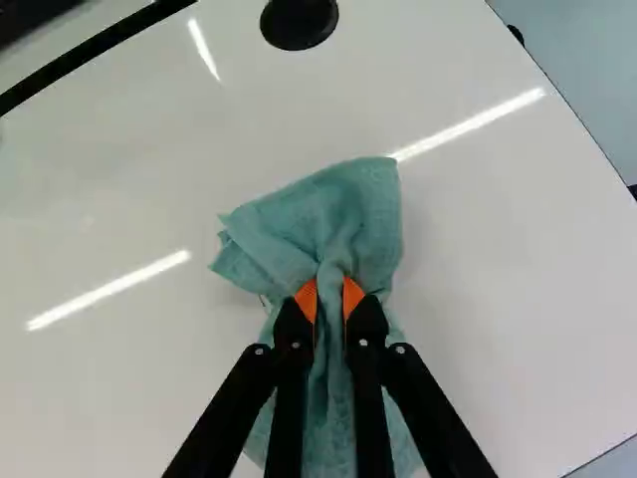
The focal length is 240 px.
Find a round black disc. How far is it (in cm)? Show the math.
Position in the image: (299, 22)
Edges: (260, 25), (335, 25)
Apparent span = 335 - 260 = 75 px
Real span: about 8.6 cm
Depth = focal length * real span / apparent span = 240 * 8.6 / 75 = 27.5 cm
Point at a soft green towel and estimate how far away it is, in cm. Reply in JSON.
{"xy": [366, 204], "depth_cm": 14.6}
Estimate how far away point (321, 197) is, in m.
0.15
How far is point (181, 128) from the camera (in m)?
0.25
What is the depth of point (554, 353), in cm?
18.9
